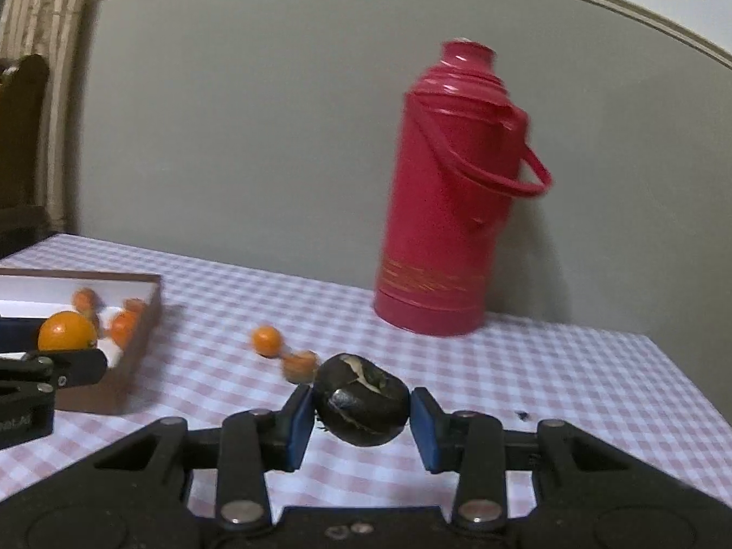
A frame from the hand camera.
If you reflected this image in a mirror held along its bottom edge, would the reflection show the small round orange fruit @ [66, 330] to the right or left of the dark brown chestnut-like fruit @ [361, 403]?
Left.
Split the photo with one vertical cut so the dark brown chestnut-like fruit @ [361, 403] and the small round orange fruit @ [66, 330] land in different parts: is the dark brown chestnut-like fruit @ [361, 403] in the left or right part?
Right.
